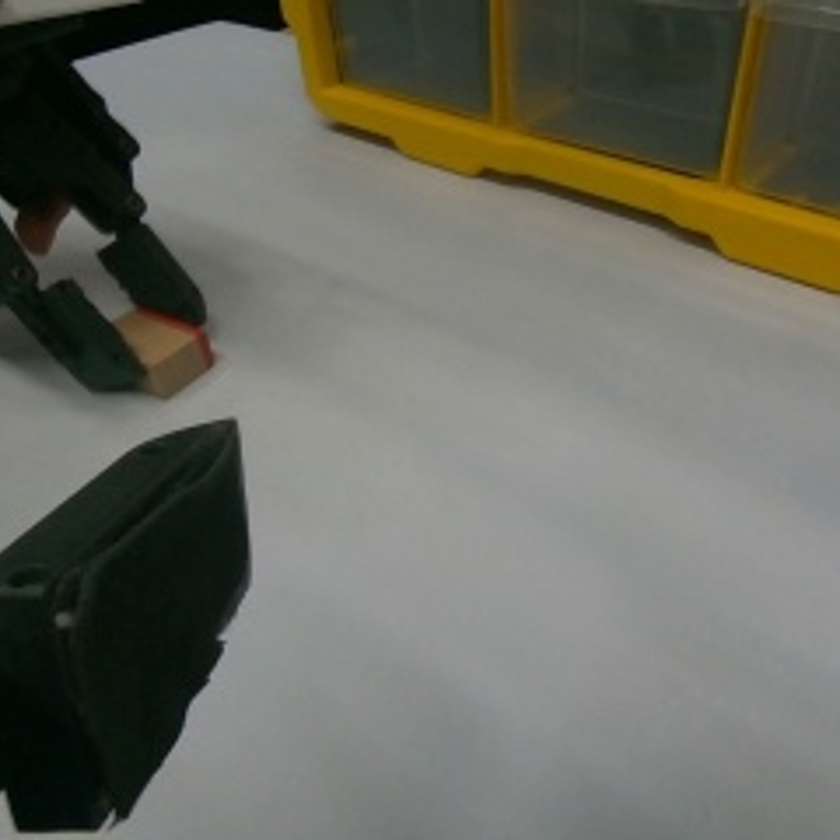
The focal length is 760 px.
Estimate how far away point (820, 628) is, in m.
0.18
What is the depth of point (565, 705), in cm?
17.2
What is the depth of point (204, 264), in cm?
33.5
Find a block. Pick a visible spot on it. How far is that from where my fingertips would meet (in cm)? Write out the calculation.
Where the fingertips would meet: pixel (556, 463), depth ≈ 11.2 cm
Block: pixel (169, 355), depth ≈ 25.6 cm
Ahead = object depth - fingertip depth = 25.6 - 11.2 = 14.4 cm
Right of the fingertips ≈ -11.9 cm
Down from the fingertips ≈ -2.8 cm
Total distance = √(ahead² + right² + down²) = √(14.4² + (-11.9)² + (-2.8)²) = 18.9 cm
